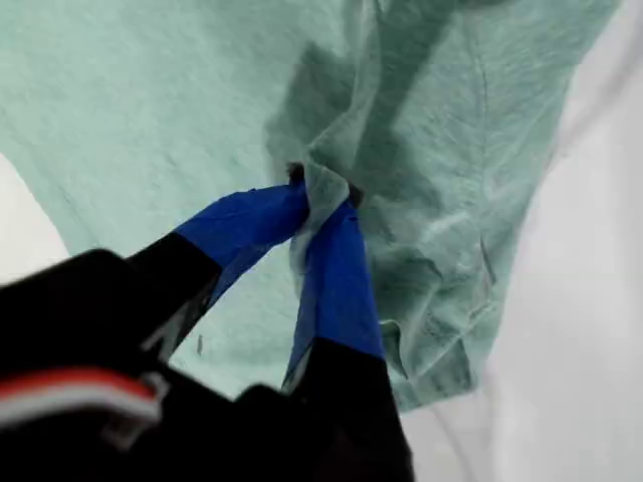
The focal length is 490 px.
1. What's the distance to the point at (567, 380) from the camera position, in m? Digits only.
0.248
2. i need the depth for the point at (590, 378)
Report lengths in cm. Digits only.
24.4
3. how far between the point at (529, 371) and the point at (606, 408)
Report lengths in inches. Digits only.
1.5
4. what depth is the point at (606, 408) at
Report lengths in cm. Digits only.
24.5
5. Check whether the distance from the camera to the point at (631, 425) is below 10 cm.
no
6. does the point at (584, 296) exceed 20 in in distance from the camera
no
